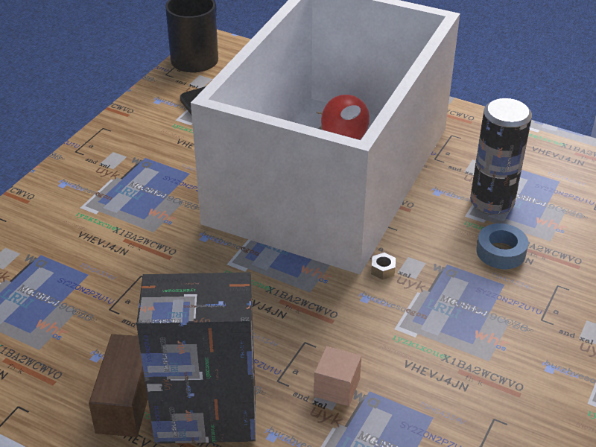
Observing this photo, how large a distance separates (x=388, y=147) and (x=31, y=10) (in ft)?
7.870

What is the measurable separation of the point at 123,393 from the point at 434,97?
525 mm

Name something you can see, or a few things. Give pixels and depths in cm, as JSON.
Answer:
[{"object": "mug", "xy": [192, 34], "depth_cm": 134.2}, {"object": "block", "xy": [119, 389], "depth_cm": 89.5}]

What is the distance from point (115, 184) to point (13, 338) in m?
0.261

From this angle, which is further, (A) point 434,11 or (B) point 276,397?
(A) point 434,11

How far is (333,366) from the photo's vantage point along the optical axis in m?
0.931

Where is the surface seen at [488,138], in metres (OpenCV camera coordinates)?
(0.212, -0.094, 1.088)

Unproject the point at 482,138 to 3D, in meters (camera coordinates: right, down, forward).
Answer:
(0.207, -0.095, 1.099)

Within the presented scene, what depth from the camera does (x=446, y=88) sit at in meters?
1.218

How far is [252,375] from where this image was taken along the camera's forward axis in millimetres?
857

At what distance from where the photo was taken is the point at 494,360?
985 mm

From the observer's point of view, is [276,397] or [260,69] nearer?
[276,397]

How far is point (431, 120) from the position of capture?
119.1 cm

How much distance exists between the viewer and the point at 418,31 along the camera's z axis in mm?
1194

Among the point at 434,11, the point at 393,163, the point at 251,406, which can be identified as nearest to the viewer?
the point at 251,406

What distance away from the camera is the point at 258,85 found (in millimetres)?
1147

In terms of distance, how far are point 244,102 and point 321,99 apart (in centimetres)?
22.1

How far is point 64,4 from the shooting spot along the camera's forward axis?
3176 millimetres
